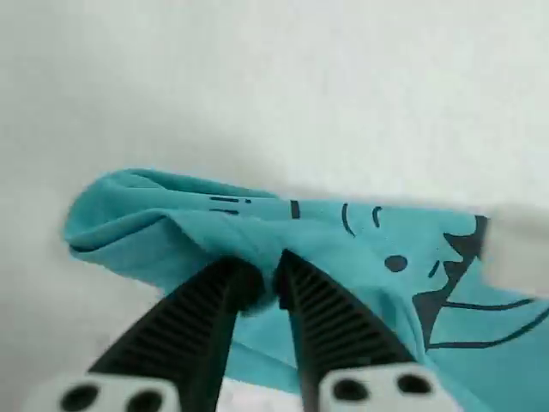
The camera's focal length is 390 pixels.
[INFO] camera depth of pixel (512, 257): 17.6 centimeters
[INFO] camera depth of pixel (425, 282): 17.6 centimeters
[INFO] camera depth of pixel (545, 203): 18.2 centimeters
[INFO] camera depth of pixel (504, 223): 17.8 centimeters
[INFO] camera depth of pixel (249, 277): 12.5 centimeters
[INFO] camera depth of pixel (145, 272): 15.6 centimeters
